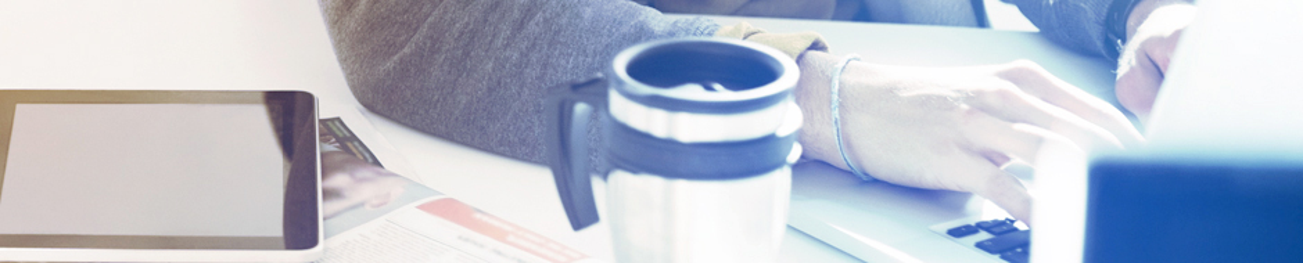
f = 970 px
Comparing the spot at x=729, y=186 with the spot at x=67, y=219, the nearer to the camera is the spot at x=729, y=186.
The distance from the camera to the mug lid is 40.2 centimetres.
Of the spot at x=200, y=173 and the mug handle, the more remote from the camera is the spot at x=200, y=173.
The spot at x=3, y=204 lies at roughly 52.3 centimetres from the camera.
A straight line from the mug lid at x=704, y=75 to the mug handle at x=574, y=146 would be 6.7 centimetres long.
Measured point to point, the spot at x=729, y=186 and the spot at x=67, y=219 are 36.2 centimetres apart.
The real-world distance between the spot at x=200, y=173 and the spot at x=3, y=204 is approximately 9.8 centimetres.
